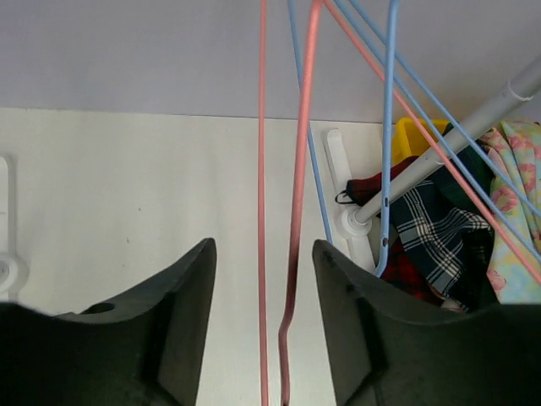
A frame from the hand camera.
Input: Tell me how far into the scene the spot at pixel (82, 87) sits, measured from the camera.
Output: Estimated at 51.7 cm.
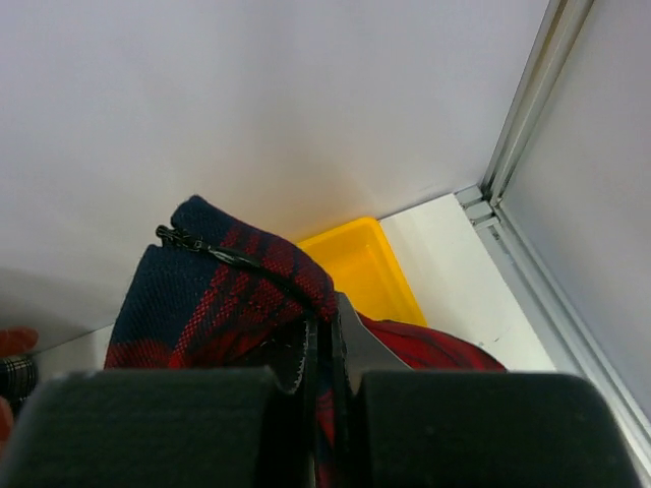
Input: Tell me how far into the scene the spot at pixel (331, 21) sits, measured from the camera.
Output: Estimated at 29.1 cm.
